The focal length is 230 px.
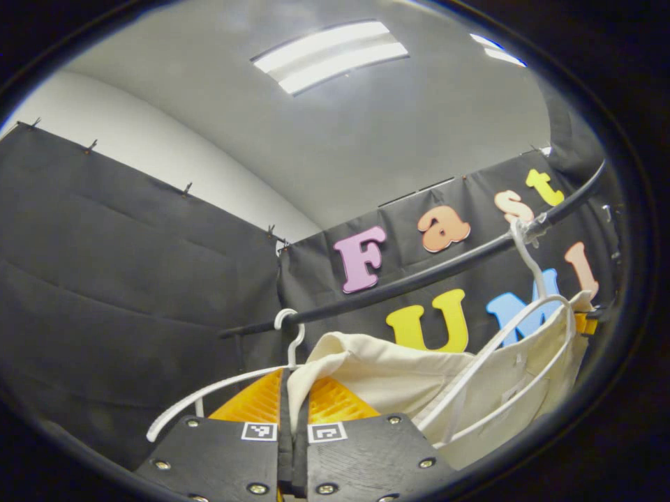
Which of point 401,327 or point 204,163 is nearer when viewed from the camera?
point 401,327

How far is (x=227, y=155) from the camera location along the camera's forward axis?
1863 mm

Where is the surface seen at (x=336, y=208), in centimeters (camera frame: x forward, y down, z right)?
(295.9, -64.2, 3.5)

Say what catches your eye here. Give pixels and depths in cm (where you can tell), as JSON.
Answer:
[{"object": "white hanger", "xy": [498, 341]}, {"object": "black rail", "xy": [405, 282], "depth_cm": 23.5}, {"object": "cream garment", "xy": [405, 380]}]

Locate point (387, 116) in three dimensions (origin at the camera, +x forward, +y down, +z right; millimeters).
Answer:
(1760, -1464, 586)

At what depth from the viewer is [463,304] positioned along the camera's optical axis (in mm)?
715

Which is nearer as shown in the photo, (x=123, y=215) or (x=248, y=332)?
(x=248, y=332)

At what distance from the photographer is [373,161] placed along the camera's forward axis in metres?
2.274

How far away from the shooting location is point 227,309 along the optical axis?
838 millimetres

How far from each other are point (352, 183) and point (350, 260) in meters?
1.748

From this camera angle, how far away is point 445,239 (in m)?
0.932

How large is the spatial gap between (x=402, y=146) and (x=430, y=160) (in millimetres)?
398

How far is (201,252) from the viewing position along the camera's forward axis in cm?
88.2

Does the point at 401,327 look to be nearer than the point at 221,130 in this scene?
Yes

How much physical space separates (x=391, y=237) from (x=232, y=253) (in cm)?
80.8

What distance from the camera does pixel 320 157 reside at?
2220 mm

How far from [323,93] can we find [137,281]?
210.9 cm

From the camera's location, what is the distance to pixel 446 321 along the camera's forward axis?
71.7 centimetres
